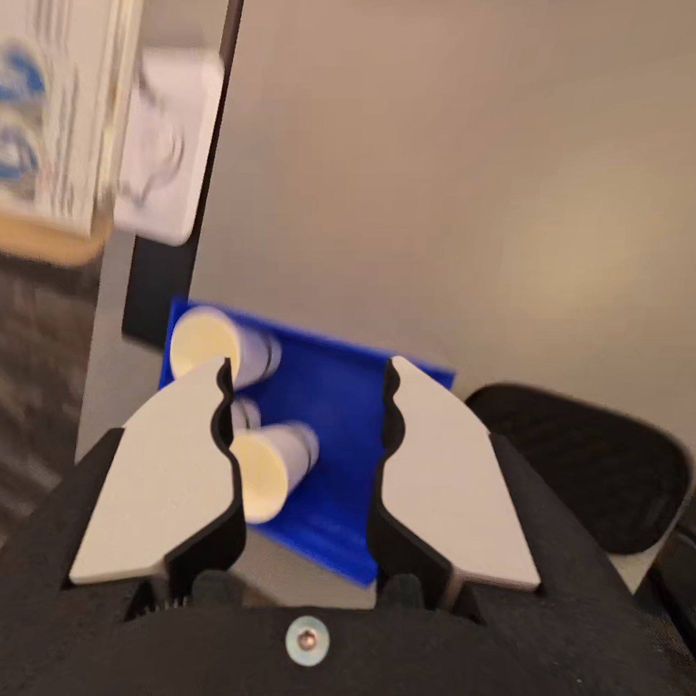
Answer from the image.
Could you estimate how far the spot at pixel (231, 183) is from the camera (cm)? The camera is 48.2 centimetres from the spot at pixel (231, 183).
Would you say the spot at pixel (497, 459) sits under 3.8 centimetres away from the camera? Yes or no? no
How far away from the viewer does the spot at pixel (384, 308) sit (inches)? The depth is 16.6 inches.
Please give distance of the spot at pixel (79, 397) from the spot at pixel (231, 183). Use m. 1.675 metres
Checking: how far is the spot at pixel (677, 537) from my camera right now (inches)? Its depth is about 36.0 inches.
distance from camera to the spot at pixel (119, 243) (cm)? Approximately 54.6 centimetres.
